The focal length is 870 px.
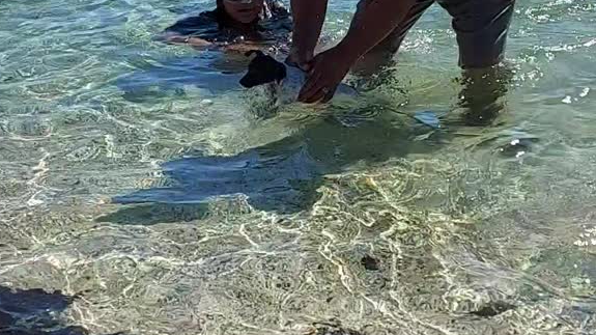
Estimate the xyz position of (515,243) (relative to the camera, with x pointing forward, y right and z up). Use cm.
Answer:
(397, 100, -35)

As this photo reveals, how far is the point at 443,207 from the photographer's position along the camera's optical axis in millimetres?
4331

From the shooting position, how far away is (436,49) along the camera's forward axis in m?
7.06

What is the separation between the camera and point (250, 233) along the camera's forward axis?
13.5ft

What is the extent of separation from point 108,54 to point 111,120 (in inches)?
70.3

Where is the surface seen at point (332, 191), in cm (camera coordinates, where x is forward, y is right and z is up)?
(457, 18, -13)

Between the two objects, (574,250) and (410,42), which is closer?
(574,250)

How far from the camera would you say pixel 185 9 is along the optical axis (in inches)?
360

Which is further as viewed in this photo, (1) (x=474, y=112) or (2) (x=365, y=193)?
(1) (x=474, y=112)

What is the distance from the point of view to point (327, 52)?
14.4 ft

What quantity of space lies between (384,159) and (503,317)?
169 centimetres

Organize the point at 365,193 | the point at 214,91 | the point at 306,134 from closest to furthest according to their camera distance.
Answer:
the point at 365,193 < the point at 306,134 < the point at 214,91

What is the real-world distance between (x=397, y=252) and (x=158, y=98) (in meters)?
2.88

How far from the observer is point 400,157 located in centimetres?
496

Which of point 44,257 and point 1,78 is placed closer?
point 44,257

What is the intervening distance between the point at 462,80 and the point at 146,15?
3905 mm

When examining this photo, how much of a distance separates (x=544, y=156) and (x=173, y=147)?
7.14ft

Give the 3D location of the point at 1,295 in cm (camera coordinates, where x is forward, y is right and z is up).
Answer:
(363, -124, -53)

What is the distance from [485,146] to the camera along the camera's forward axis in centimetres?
504

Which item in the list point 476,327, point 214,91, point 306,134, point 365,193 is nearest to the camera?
point 476,327

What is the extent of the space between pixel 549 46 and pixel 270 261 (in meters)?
3.92

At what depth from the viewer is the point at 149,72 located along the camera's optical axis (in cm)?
693

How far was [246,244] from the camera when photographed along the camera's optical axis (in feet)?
13.2
